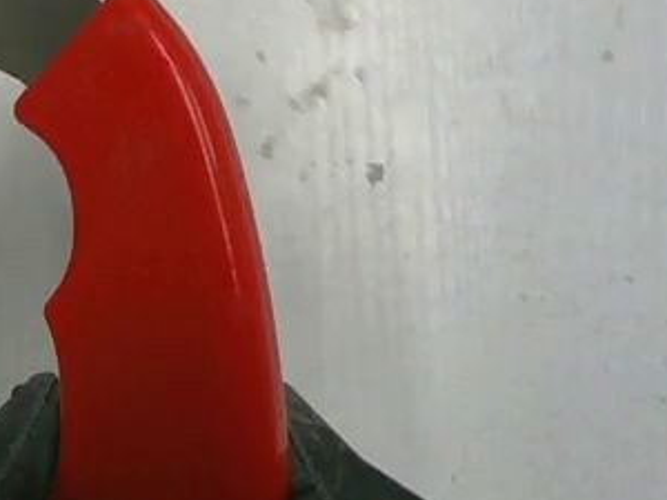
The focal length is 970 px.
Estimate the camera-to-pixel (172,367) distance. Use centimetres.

Approx. 10.7 cm

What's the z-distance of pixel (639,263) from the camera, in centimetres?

Approx. 21.0 cm

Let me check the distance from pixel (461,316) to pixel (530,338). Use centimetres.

Approx. 1.5 cm

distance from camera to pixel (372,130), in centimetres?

Approx. 20.3 cm

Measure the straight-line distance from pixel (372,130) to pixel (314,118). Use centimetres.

Approx. 1.2 cm

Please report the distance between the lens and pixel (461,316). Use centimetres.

Approx. 20.8 cm

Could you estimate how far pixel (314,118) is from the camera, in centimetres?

Approx. 20.2 cm

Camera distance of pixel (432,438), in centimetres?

Approx. 20.9 cm

